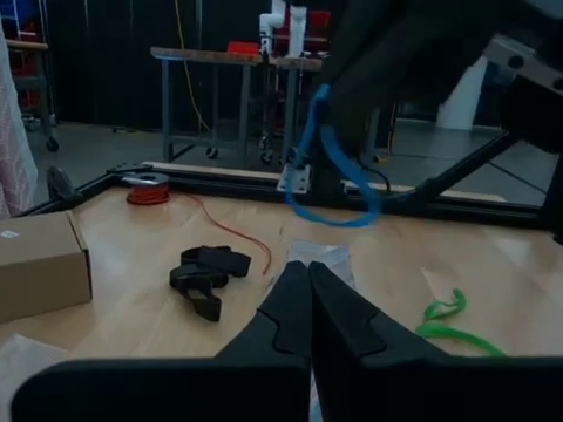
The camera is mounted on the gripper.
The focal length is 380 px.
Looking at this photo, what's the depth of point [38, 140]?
About 144.1 inches.
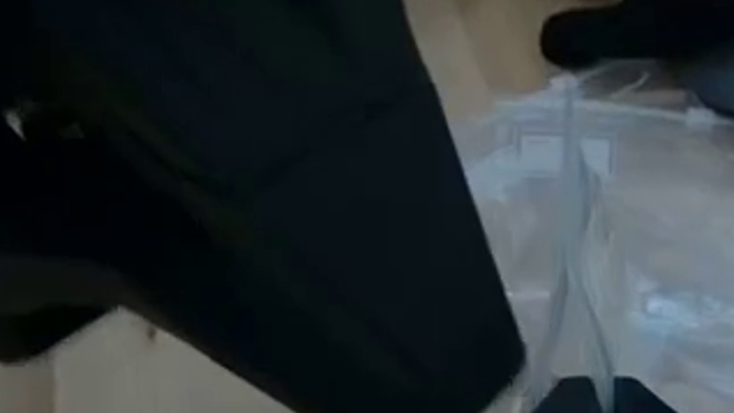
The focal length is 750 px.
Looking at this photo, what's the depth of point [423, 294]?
About 3.3 inches.
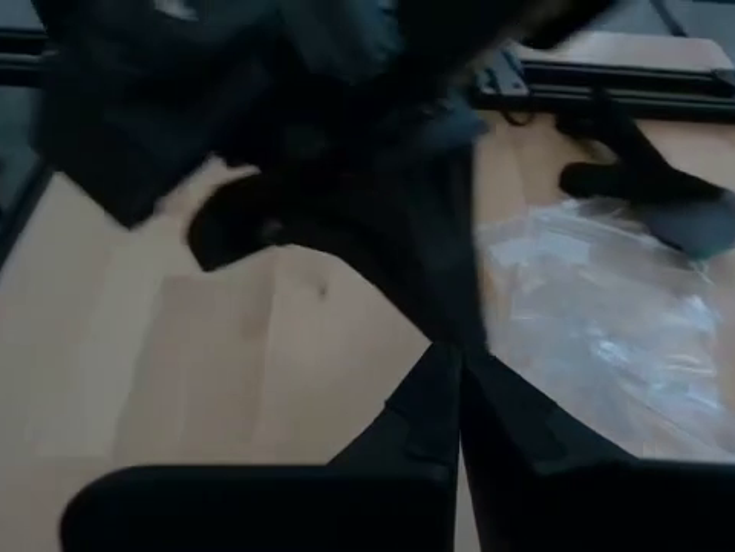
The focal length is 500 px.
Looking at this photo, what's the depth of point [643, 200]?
About 16.7 inches.
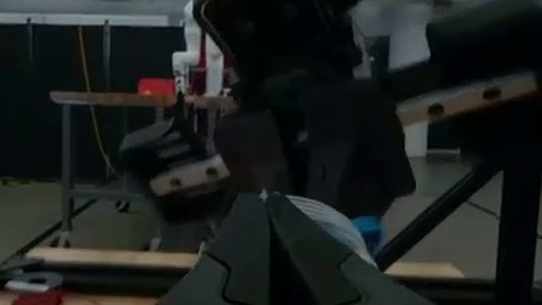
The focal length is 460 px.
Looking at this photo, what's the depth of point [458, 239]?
About 135.5 inches.
